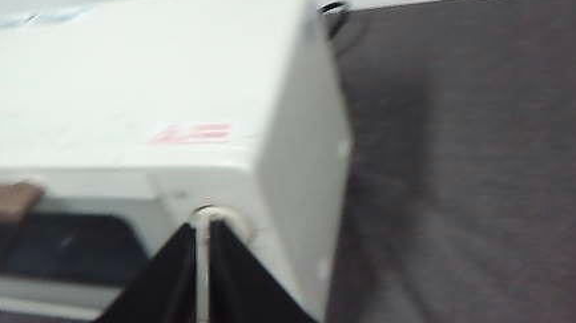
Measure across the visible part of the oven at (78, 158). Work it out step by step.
True span: about 26.2 cm
Endpoints: (77, 318), (79, 7)
Span in the image = sqrt((79 - 77)^2 + (318 - 7)^2) = 311 px
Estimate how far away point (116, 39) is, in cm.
45.8
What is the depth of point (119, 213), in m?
0.375
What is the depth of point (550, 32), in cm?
62.9
